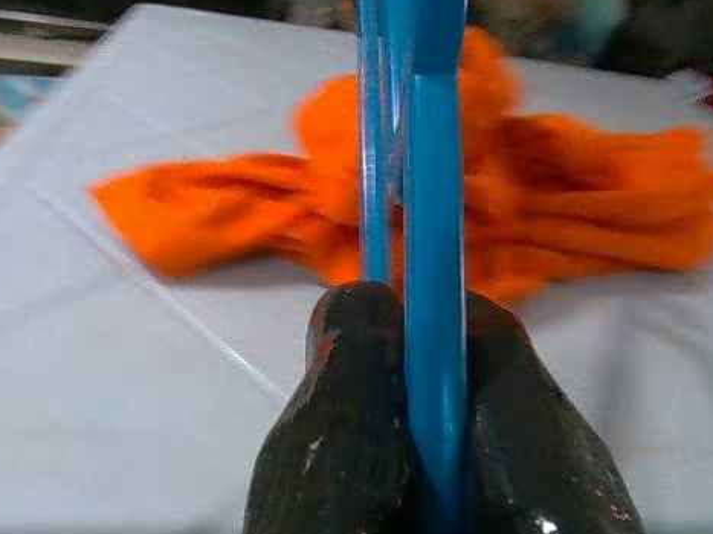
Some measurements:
**Question:** Work out how far the spot at pixel (145, 139) is from the camera's viewpoint. [cm]
**Answer:** 41.8

**Question:** What's the z-distance of the spot at pixel (704, 228) from the camera? [cm]
**Answer:** 41.7

**Question:** Is distance camera to the spot at pixel (689, 218) smaller than 30 cm?
**Answer:** No

**Question:** What's the z-distance of the spot at pixel (182, 415) from the camera? [cm]
**Answer:** 21.4

**Question:** Which is the more distant of the spot at pixel (222, 29) and the spot at pixel (420, 119)?
**Answer:** spot at pixel (222, 29)

**Question:** How far away from the viewer does the spot at pixel (194, 490) sit? [cm]
**Answer:** 19.1

